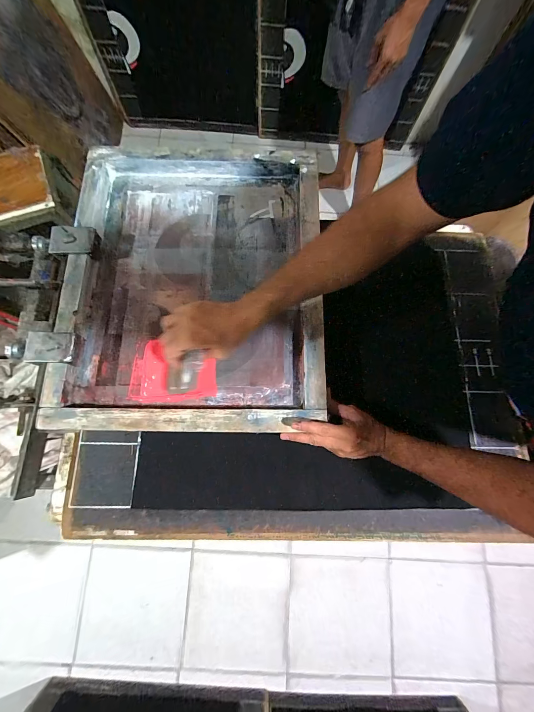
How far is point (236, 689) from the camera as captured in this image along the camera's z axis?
3.374ft

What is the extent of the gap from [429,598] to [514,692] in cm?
41.9

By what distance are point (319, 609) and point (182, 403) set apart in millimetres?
1152

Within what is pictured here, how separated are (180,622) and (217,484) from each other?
3.466 feet

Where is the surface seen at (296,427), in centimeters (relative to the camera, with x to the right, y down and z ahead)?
(4.5, 10.8, 42.0)

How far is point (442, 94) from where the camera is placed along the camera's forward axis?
138.3 cm

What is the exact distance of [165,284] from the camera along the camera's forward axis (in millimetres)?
549

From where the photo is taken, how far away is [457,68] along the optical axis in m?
1.280

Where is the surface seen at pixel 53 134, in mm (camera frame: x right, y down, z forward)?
(-879, -909, 1173)

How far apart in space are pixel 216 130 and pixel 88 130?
641mm

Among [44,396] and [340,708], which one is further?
[340,708]

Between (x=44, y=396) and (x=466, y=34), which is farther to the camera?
(x=466, y=34)

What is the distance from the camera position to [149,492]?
1.545 ft

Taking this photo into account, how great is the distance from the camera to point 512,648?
1.097 m

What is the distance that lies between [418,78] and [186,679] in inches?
104.06

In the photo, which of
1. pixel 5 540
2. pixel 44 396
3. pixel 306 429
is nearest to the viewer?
pixel 306 429

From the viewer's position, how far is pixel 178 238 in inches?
22.77

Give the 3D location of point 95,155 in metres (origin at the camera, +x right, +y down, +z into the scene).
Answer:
(-0.349, -0.408, 0.580)

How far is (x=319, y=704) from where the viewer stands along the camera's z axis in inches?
39.51

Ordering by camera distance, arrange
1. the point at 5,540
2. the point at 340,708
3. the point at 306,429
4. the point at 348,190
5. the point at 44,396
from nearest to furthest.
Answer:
the point at 306,429, the point at 44,396, the point at 340,708, the point at 5,540, the point at 348,190

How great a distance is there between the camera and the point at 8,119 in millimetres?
1020

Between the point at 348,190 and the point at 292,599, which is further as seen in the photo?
the point at 348,190

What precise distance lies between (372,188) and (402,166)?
0.666m
